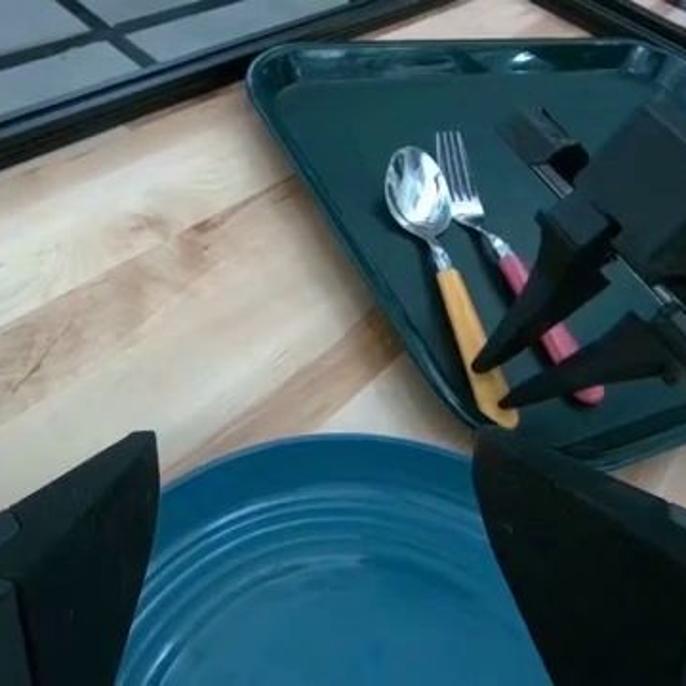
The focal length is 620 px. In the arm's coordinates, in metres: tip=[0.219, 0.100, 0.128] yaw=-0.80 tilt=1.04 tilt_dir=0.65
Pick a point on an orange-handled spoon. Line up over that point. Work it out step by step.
Orange-handled spoon: at (454, 286)
Going straight down, the gripper lands at: (205, 652)
Offset right in the picture ≈ 0.127 m
Offset up in the picture ≈ 0.192 m
Picture right, in the arm's axes = (cos(yaw), sin(yaw)) = (cos(-0.80), sin(-0.80)) = (0.697, -0.717)
Picture up, in the arm's axes = (-sin(yaw), cos(yaw)) = (0.717, 0.697)
Move = offset right × picture right + offset up × picture up = 0.127 × (0.697, -0.717) + 0.192 × (0.717, 0.697) = (0.226, 0.043) m
New position = tip + move = (0.219, 0.100) + (0.226, 0.043) = (0.445, 0.143) m
Distance to move = √(0.226² + 0.043²) = 0.230 m
Lined up already (within 0.02 m)? 0.230 ≥ 0.02, so no
